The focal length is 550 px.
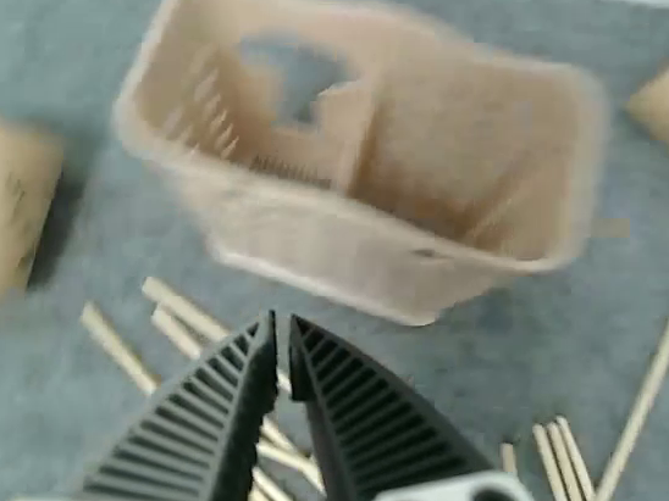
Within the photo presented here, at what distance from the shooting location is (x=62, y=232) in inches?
13.23

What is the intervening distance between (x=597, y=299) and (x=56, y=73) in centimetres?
37.6

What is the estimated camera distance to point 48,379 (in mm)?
311

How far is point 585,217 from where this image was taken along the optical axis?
1.163 ft

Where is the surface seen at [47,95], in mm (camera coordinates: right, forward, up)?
(-188, 363, 101)

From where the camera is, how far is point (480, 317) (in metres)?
0.332

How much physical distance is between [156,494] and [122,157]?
30.8cm

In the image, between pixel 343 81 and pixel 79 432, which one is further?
pixel 343 81

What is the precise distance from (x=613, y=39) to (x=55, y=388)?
43.1 cm

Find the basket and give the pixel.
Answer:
(349, 239)

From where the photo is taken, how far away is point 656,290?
0.342 metres

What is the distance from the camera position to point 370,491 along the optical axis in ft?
0.267

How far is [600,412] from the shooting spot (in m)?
0.318

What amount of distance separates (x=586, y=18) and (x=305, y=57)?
0.205 m

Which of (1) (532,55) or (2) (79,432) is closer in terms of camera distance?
(2) (79,432)

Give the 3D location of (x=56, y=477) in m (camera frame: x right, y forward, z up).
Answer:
(-0.149, 0.297, -0.122)

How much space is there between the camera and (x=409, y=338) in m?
0.326
